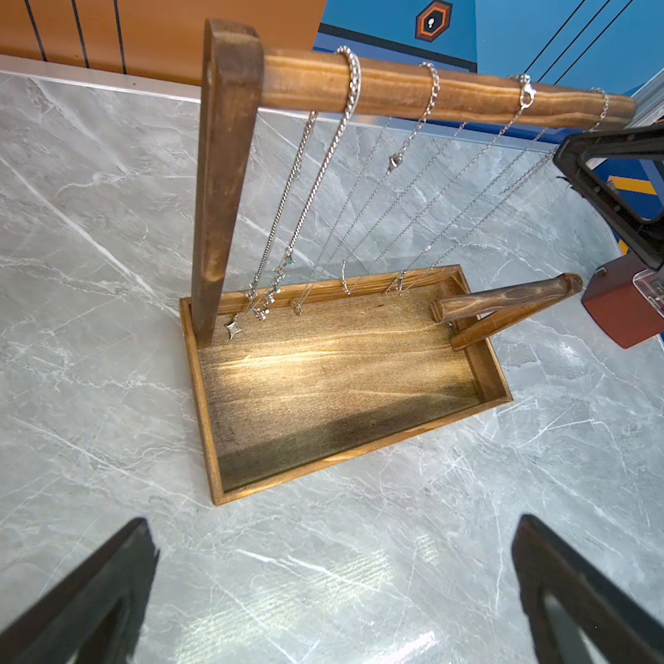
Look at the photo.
Assess: does a 10 centimetres forward motion of the gripper leave the fingertips short of the round wooden rod near x=305, y=79? Answer yes or no. Answer: no
Would moving right or moving left take the gripper away from the post near x=231, y=91? Answer: right
Should the round wooden rod near x=305, y=79 go down or up in the frame in order to reach the jewelry display stand near x=334, y=381? Answer: down
Does a 12 centimetres forward stroke of the gripper carry the fingertips past the post near x=231, y=91? Answer yes or no. Answer: yes
Moving the post near x=231, y=91 horizontally to reach the jewelry display stand near x=334, y=381: right or left? Answer: right
Is the jewelry display stand near x=334, y=381 closer to the camera or farther from it than the post near x=231, y=91? Answer: farther
is the jewelry display stand near x=334, y=381 down or up from the post near x=231, y=91 in the photo? one word answer Answer: down
